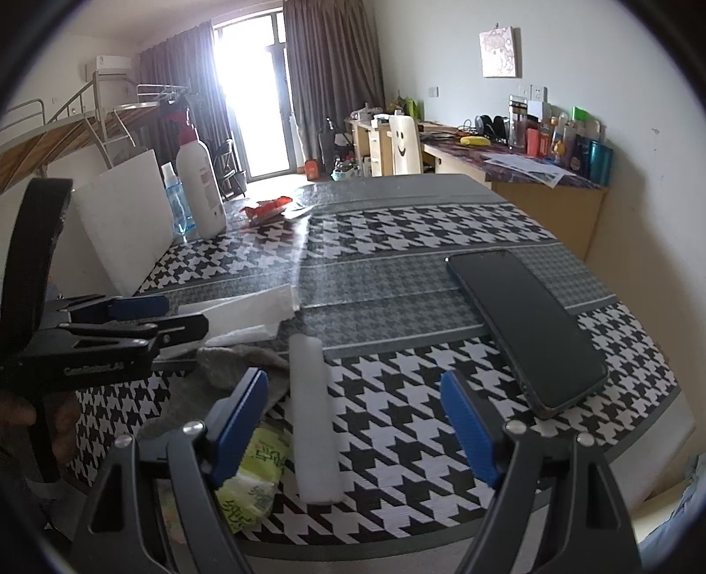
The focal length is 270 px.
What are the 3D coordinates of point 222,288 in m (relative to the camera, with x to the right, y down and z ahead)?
(-0.133, -0.013, 0.251)

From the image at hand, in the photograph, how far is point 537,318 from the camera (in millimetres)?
165

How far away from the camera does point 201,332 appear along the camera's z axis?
160mm

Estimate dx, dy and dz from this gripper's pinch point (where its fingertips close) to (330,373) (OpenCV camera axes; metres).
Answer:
(-0.016, 0.010, 0.039)

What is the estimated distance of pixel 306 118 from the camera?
2.930 meters

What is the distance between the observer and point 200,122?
2.528 meters

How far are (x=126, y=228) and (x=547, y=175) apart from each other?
2.921 feet

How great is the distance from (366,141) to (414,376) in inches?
101.61

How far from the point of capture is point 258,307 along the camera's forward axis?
171mm

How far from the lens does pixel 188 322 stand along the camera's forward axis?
0.154 m

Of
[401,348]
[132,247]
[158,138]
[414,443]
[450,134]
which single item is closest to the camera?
[414,443]

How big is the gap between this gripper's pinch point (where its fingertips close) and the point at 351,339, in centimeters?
5.9

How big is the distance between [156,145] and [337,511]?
445.2cm

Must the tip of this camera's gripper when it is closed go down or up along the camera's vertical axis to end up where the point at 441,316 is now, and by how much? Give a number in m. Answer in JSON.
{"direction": "up", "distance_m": 0.024}

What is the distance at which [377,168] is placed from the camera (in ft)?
5.726

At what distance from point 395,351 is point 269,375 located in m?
0.083

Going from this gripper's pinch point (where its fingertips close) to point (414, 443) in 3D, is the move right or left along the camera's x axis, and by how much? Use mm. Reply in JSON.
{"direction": "right", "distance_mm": 31}

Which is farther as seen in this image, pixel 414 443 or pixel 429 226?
pixel 429 226

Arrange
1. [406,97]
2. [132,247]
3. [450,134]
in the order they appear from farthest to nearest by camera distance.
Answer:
[406,97]
[450,134]
[132,247]

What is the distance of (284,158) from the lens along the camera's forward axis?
3.409m

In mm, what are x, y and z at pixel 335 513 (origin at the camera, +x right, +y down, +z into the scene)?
(-9, 103, 101)

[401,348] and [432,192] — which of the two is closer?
[401,348]

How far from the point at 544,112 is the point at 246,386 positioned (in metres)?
1.278

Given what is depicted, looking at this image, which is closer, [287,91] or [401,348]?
[401,348]

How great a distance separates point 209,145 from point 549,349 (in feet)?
12.891

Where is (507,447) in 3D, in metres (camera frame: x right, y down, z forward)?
(0.047, 0.045, 0.064)

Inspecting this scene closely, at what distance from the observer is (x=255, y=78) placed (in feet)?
8.399
